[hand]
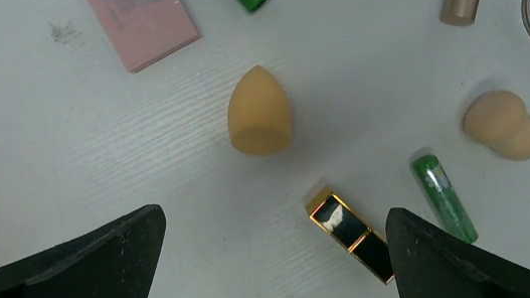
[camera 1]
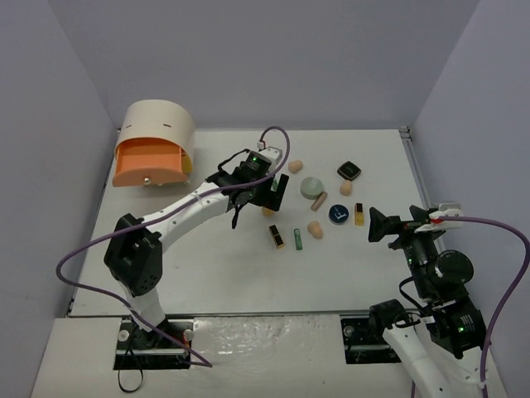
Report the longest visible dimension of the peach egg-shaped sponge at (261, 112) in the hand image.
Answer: 5.7cm.
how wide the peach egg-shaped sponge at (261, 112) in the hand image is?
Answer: 4.1cm.
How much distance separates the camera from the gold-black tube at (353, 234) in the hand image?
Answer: 26.2cm.
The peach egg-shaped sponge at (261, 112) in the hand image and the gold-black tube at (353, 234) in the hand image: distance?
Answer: 10.1cm.
